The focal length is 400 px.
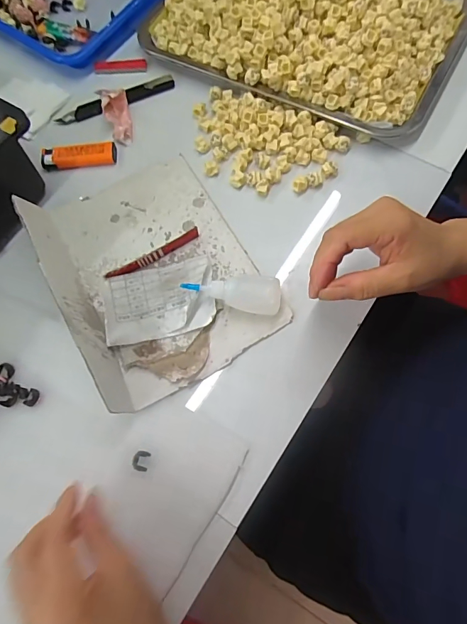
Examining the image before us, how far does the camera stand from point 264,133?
42.9cm

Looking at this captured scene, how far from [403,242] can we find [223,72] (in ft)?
1.028

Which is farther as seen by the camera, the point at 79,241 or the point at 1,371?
the point at 79,241

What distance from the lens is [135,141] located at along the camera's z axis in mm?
457

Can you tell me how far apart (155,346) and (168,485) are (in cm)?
11.9

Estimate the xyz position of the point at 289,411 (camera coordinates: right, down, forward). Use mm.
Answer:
(49, 86, 343)

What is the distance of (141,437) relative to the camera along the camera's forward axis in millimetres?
337

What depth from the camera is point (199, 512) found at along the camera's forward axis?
12.46 inches

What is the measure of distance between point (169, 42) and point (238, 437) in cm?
46.6

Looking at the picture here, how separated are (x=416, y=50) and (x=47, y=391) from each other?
0.519 m

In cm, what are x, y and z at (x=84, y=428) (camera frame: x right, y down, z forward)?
(-13.0, 10.2, 34.6)

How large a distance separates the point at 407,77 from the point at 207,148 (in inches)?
8.93

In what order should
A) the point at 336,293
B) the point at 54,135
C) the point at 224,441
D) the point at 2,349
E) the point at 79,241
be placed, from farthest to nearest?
the point at 54,135, the point at 79,241, the point at 2,349, the point at 224,441, the point at 336,293

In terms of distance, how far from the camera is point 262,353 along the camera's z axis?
0.360 metres

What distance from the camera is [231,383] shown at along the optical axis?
0.352 metres

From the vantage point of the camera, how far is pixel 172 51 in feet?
1.600

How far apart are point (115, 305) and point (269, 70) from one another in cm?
29.2

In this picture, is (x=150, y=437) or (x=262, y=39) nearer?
(x=150, y=437)

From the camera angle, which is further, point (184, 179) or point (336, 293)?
point (184, 179)

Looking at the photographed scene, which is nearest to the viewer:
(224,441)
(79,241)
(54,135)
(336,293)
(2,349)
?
(336,293)

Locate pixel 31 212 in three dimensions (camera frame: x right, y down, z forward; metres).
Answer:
(-0.200, -0.098, 0.396)

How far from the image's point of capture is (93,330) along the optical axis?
1.171ft

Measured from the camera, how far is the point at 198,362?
0.356m
